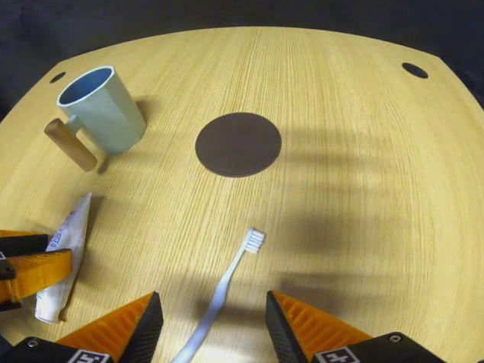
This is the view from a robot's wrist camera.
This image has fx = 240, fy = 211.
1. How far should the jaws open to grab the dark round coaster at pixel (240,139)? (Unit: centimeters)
About 8.2 cm
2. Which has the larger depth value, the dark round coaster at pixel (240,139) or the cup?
The dark round coaster
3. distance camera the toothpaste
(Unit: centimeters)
About 19.7 cm
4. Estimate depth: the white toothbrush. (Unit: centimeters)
About 17.5 cm
